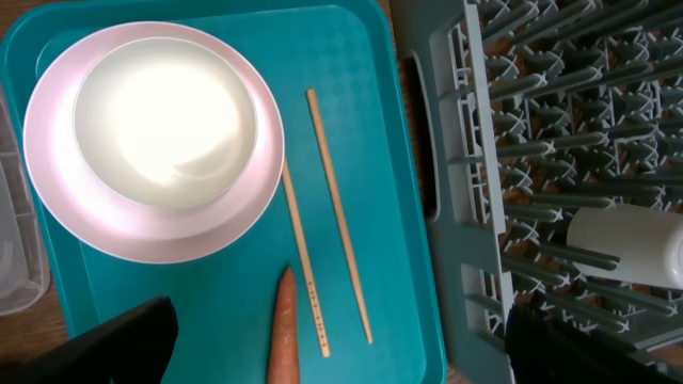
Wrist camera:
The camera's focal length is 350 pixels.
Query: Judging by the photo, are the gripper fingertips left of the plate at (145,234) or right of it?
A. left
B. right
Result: B
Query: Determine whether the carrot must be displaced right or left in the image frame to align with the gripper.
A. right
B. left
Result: A
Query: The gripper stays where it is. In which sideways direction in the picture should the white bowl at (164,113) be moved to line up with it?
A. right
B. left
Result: A
